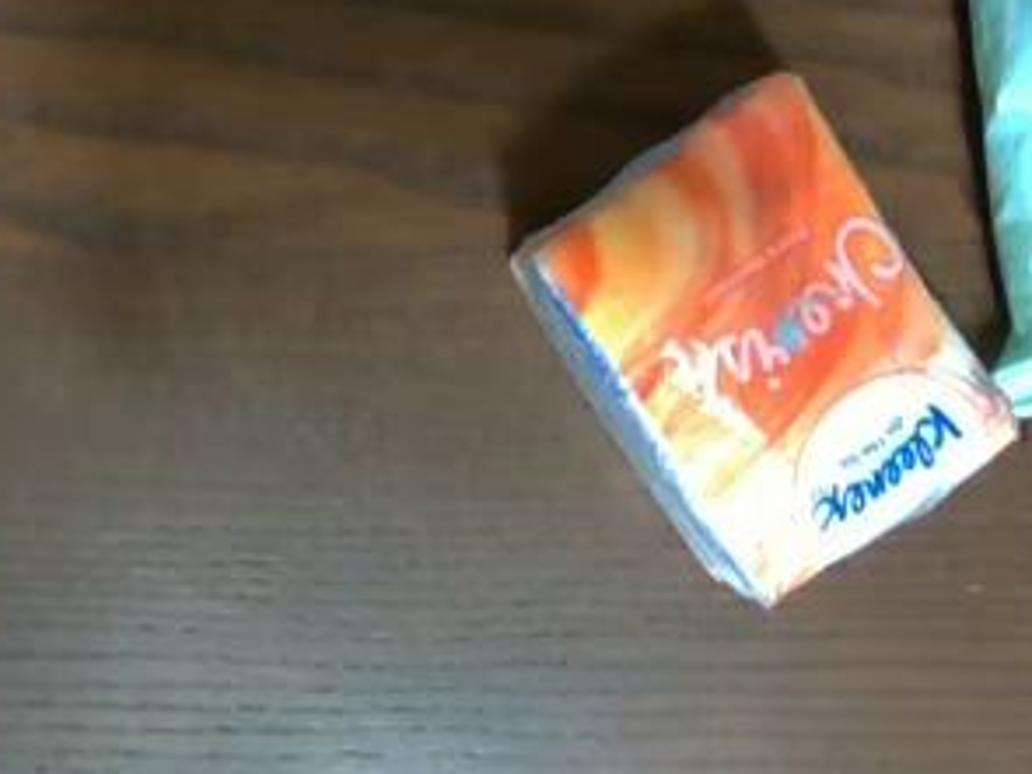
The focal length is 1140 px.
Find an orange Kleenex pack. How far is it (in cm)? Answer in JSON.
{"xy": [799, 401], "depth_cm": 18.1}
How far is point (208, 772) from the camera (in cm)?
22.1
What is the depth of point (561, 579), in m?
0.22
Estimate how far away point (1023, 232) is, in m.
0.19
